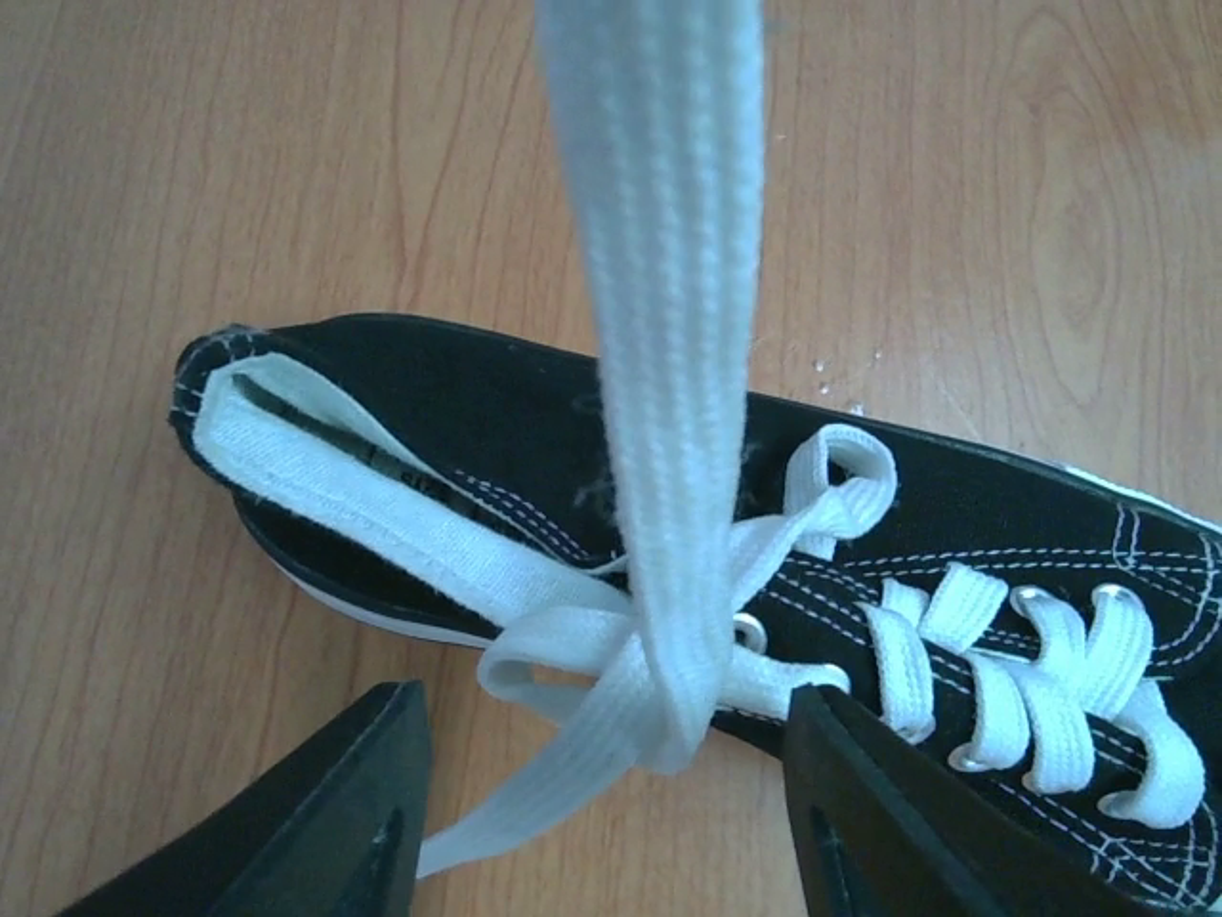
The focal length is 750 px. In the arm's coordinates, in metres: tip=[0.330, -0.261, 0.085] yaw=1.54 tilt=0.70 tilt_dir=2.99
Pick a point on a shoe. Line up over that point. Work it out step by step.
Shoe: at (1020, 616)
Going straight down, the gripper lands at: (603, 727)
Offset right in the image ≈ 0.081 m
Offset up in the image ≈ 0.018 m
Image right, in the arm's axes = (cos(yaw), sin(yaw)) = (cos(1.54), sin(1.54)) = (0.031, 1.000)
Image up, in the arm's axes = (-sin(yaw), cos(yaw)) = (-1.000, 0.031)
Move = offset right × image right + offset up × image up = 0.081 × (0.031, 1.000) + 0.018 × (-1.000, 0.031) = (-0.015, 0.082) m
New position = tip + move = (0.330, -0.261) + (-0.015, 0.082) = (0.315, -0.179) m
Length of the move = √((-0.015)² + 0.082²) = 0.083 m
Lined up before the move (within 0.02 m)? 0.083 ≥ 0.02, so no
